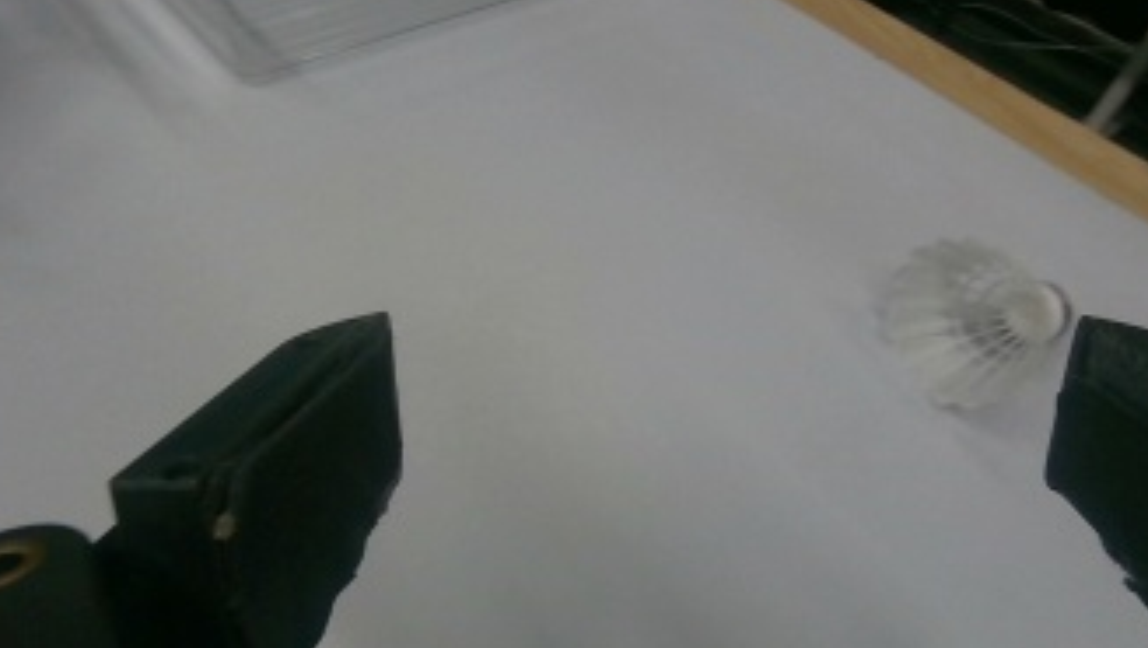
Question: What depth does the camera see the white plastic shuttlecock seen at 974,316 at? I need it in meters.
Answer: Looks like 0.319 m.

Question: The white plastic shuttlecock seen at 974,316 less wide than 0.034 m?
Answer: no

